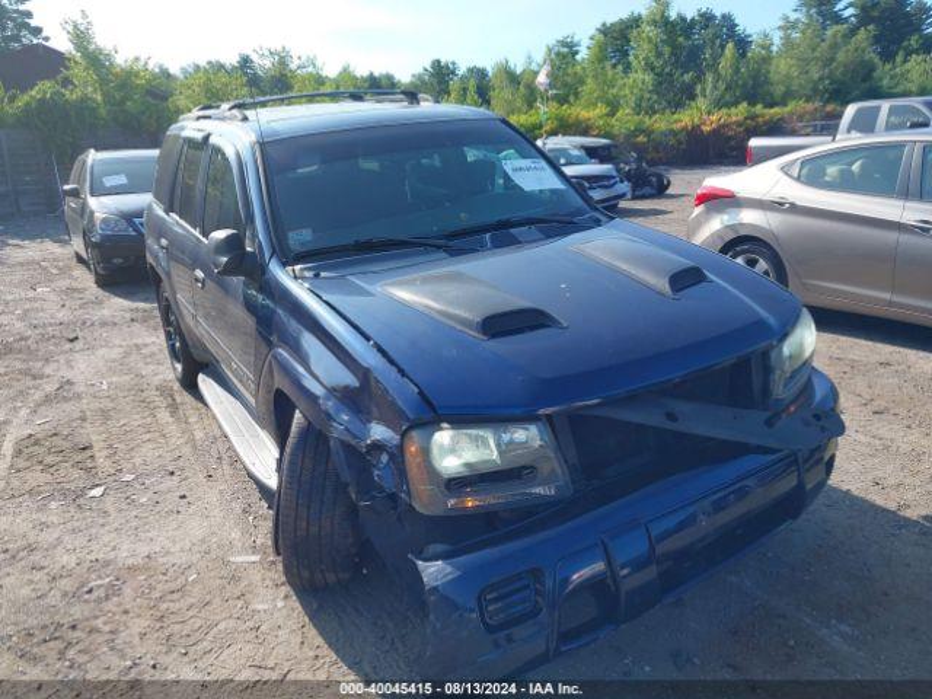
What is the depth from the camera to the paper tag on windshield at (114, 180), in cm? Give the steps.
Edge pixels: (102, 182), (127, 178)
True size parallel to the image plane ≈ 34.6 cm
Size in the image = √((127 − 102)² + (182 − 178)²) = 25 px
Focal length ≈ 770 px
Distance = focal length × true size / size in the image = 770 × 34.6 / 25 = 1065.7 cm
